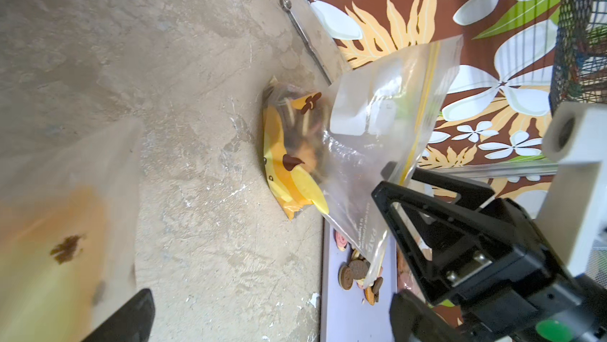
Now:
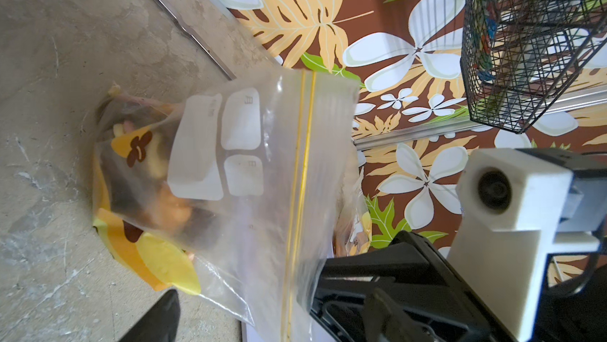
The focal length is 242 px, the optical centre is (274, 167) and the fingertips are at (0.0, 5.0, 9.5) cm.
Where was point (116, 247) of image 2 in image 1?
[277, 172]
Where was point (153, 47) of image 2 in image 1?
[292, 58]
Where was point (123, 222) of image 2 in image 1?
[284, 156]
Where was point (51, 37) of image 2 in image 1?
[250, 45]
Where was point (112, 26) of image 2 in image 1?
[275, 42]
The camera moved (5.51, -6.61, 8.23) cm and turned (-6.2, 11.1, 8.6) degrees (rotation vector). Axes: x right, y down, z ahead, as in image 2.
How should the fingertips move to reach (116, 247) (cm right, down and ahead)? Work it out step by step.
Match in image 1: (277, 172)
Lens distortion: small
With the camera's turn undone = (277, 172) rotated by (6.2, -11.1, -8.6) degrees = (228, 149)
Shift in x = 228 - 116 = 112 px
Pixels from centre = 228 - 274 = -46 px
Depth = (focal length × move right - pixels from centre × move ahead) / shift = (242 × 5.51 - (-46) × 8.23) / 112 = (1333.42 - (-378.58)) / 112 = 1712 / 112 = 15.3 cm
Right of the camera ≈ -10.0 cm
Down from the camera ≈ 4.7 cm
Offset = (right, down, depth) - fingertips = (-10.0, 4.7, 15.3) - (0.0, 5.0, 9.5) = (-10.0, -0.3, 5.8) cm
Is that point where the fingertips would close? no
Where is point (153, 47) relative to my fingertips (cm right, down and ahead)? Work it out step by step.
Match in image 1: (292, 58)
Lens distortion: small
With the camera's turn undone = (292, 58) rotated by (6.2, -11.1, -8.6) degrees = (225, 25)
Shift in x = 225 - 153 = 72 px
Pixels from centre = 225 - 274 = -49 px
Depth = (focal length × move right - pixels from centre × move ahead) / shift = (242 × 5.51 - (-49) × 8.23) / 72 = (1333.42 - (-403.27)) / 72 = 1736.69 / 72 = 24.1 cm
Right of the camera ≈ -12.1 cm
Down from the camera ≈ -11.1 cm
Offset = (right, down, depth) - fingertips = (-12.1, -11.1, 24.1) - (0.0, 5.0, 9.5) = (-12.1, -16.1, 14.6) cm
Is that point where the fingertips would close? no
